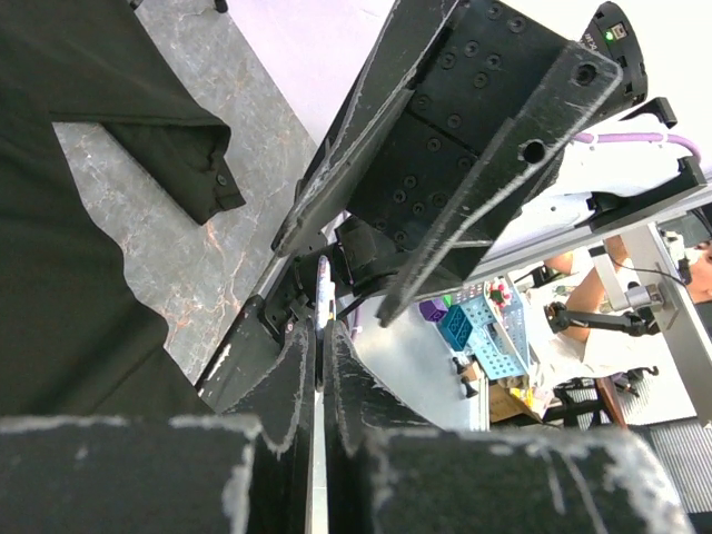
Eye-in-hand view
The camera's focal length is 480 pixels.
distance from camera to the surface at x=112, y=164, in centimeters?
Somewhere near 40.1 cm.
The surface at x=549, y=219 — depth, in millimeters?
Estimated at 507 mm.
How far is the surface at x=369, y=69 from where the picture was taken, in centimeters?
Around 17.2 cm.
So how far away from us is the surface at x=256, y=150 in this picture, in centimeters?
Close to 60.9 cm.
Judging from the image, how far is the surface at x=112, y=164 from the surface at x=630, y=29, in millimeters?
Close to 379 mm.
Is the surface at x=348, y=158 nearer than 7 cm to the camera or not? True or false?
false
